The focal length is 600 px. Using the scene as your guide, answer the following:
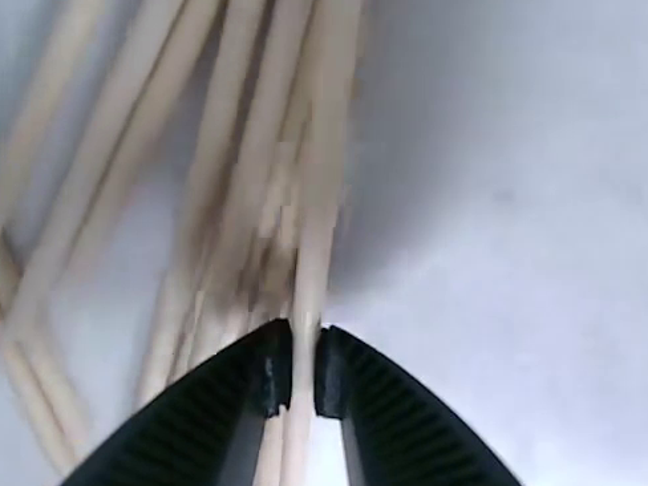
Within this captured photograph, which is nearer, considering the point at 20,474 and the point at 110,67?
the point at 110,67

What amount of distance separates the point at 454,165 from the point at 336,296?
0.122ft

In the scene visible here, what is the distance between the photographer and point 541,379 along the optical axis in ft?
0.451

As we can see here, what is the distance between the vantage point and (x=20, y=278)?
13.0 cm

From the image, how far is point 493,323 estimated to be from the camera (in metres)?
0.132

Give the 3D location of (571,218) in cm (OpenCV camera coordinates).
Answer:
(5.1, -0.5, 12.2)

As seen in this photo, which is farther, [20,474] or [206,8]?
[20,474]

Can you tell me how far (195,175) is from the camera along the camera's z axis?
12.0 cm

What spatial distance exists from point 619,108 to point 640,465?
9.0 centimetres

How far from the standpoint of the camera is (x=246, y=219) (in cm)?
12.3

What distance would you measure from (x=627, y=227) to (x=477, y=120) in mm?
39

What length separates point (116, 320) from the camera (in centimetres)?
13.5

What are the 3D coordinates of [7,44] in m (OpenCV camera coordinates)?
(-0.057, -0.036, 0.112)

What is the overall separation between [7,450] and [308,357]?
80mm

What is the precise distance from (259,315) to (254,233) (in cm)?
2.0

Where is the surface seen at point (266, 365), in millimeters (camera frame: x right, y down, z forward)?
(-11, 24, 117)

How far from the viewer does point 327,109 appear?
0.115m

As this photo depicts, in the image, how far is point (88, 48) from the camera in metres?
0.113

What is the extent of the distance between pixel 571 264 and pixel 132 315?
0.316 feet

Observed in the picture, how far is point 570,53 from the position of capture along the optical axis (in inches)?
4.31
